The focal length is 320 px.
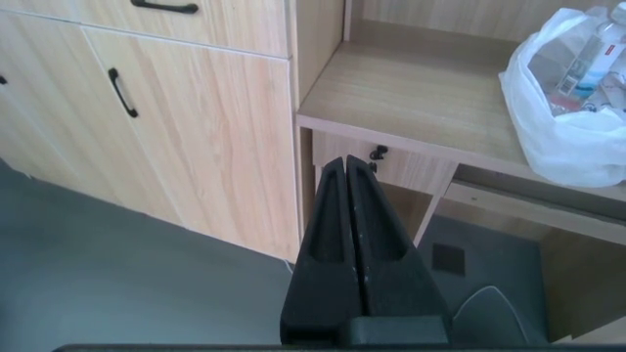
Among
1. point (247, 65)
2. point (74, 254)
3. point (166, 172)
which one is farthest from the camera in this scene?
point (74, 254)

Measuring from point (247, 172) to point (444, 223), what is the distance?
2.408 feet

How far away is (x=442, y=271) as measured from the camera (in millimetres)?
1007

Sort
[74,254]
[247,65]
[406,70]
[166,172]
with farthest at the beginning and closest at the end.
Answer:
[74,254] → [166,172] → [406,70] → [247,65]

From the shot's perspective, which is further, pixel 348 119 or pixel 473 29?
pixel 473 29

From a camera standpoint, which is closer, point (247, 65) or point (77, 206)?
point (247, 65)

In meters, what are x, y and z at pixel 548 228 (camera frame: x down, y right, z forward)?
(0.143, 0.742, 1.001)

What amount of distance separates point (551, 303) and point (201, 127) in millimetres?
1055

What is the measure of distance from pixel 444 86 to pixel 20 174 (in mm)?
1473

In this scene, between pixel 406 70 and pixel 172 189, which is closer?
pixel 406 70

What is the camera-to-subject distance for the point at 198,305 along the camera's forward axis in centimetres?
92.1

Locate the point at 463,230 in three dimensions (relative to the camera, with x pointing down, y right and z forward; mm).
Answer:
(162, 513, 1089)

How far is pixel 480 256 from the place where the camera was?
103.4 cm

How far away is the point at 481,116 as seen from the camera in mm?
569

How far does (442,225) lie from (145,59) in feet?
3.248

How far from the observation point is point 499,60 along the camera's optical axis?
68.1 centimetres

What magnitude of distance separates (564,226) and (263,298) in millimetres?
748

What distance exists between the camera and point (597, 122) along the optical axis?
16.85 inches

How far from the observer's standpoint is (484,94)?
1.994 ft

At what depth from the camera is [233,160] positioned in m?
0.699

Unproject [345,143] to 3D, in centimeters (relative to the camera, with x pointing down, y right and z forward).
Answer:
(-7.2, 6.1, 58.7)

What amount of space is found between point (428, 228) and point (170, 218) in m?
0.844

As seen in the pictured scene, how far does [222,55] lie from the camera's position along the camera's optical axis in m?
0.517
